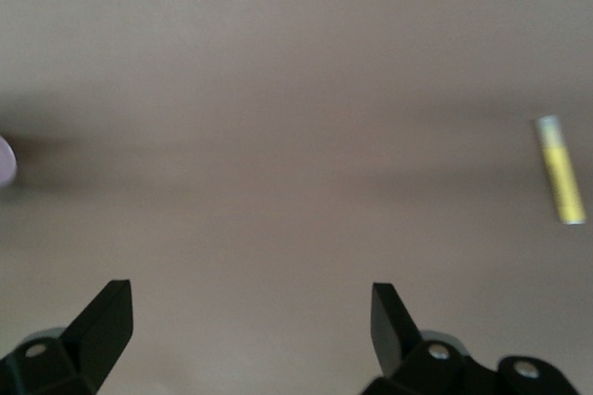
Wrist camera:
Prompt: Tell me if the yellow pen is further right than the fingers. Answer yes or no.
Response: yes

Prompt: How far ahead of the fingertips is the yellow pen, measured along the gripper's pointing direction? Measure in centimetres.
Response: Something like 28.5 centimeters.

